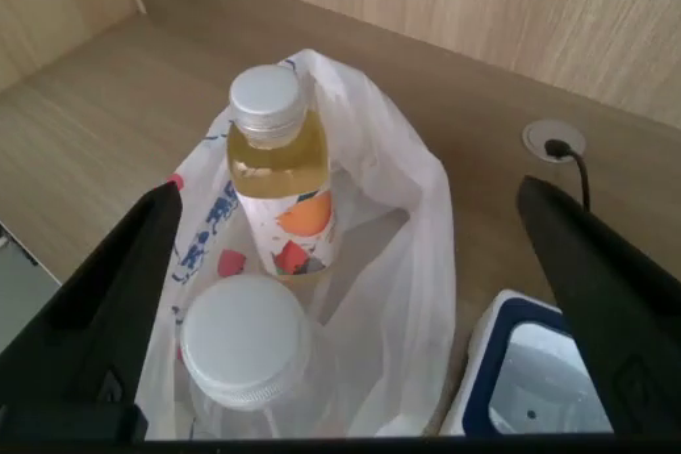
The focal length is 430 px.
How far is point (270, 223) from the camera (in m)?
0.278
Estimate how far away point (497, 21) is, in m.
0.453
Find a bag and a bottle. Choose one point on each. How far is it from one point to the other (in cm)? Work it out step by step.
Bag: pixel (380, 303), depth ≈ 32.4 cm
Bottle: pixel (278, 153), depth ≈ 24.8 cm
Gap in the image plane ≈ 12.5 cm
Depth gap = 32.4 - 24.8 = 7.6 cm
Distance = sqrt(gap in the image plane^2 + depth gap^2) = sqrt(12.5^2 + 7.6^2) = 14.6 cm
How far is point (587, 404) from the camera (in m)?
0.251
